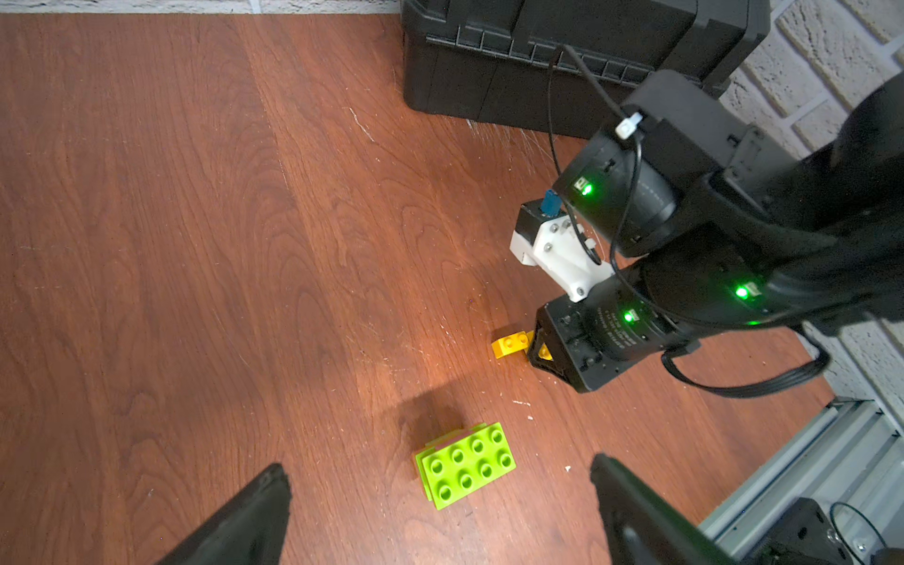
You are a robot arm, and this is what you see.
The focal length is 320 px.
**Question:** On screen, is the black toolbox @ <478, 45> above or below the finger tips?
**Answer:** Above.

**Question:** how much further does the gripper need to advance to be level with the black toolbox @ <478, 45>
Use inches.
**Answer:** Approx. 13.3 inches.

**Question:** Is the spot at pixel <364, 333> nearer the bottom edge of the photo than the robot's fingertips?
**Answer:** No.

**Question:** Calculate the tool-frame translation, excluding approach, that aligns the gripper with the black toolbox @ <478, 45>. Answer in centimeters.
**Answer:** Right by 3.5 centimeters, up by 15.3 centimeters.

